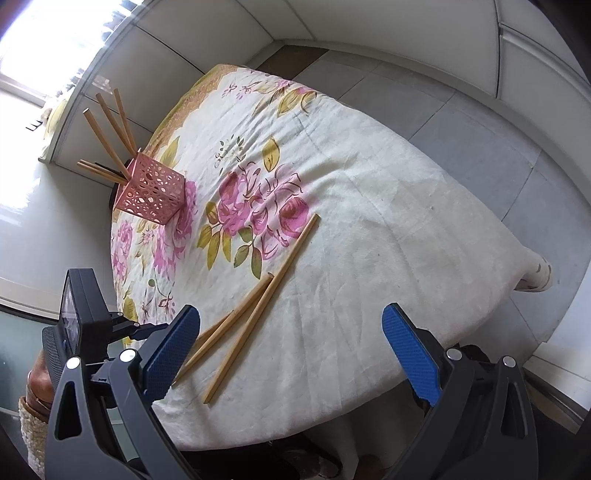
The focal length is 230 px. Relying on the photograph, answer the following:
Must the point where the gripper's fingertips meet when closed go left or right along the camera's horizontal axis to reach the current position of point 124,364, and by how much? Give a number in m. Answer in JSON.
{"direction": "left", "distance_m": 0.060}

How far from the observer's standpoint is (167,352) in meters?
0.074

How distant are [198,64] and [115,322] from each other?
1179 millimetres

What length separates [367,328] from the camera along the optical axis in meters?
0.144

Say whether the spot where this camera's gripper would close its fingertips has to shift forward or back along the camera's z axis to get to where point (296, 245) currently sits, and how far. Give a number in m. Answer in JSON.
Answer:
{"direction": "forward", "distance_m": 0.063}

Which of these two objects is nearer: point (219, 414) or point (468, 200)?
point (468, 200)

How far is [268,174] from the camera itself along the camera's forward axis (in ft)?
0.781

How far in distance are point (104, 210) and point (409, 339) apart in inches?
49.51

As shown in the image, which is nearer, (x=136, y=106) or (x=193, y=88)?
(x=193, y=88)

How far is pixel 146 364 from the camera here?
6.2 centimetres

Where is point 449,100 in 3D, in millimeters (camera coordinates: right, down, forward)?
(443, -401, 424)

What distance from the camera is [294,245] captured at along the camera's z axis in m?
0.197

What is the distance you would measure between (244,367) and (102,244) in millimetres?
931

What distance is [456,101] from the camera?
41.2 cm

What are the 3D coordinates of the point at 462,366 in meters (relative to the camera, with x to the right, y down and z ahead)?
(0.061, 0.043, 0.055)

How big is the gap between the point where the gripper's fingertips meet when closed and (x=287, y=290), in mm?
59

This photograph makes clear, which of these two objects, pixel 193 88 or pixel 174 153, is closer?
pixel 174 153

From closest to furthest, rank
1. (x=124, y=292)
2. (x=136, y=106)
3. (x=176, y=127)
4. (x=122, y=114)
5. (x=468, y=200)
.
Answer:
(x=468, y=200) → (x=122, y=114) → (x=124, y=292) → (x=176, y=127) → (x=136, y=106)

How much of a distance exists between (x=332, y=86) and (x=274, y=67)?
0.471m

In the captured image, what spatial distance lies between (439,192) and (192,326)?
0.579ft

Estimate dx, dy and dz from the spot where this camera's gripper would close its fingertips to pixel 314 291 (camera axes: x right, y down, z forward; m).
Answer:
(0.017, 0.001, 0.046)

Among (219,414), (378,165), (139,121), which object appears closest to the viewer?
(378,165)

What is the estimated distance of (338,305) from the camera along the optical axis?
16.1 centimetres

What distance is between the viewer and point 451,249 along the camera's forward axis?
125 millimetres

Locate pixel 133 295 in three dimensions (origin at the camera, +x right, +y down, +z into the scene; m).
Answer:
(-0.320, 0.104, 0.373)

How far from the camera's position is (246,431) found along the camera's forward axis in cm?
17.0

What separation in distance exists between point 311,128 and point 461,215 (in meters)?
0.170
